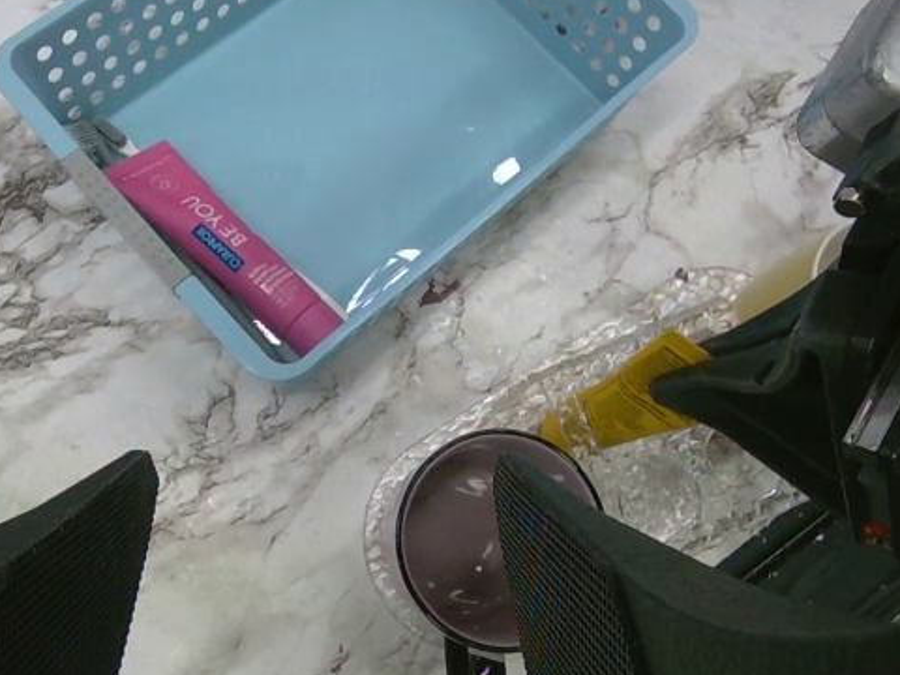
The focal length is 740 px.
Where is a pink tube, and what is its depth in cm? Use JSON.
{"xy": [160, 184], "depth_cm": 38.5}
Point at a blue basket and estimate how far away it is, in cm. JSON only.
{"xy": [370, 81], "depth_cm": 44.1}
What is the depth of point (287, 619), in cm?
37.0
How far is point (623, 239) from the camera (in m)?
0.43
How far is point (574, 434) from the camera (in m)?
0.34
